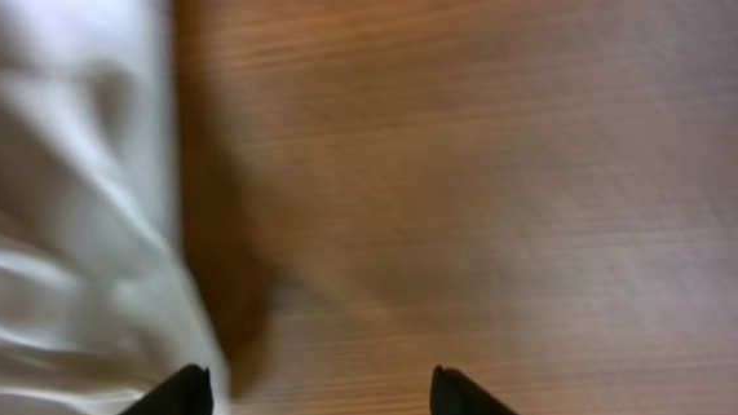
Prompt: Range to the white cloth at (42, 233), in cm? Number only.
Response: 14.7

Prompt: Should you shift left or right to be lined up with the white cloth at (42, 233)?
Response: left

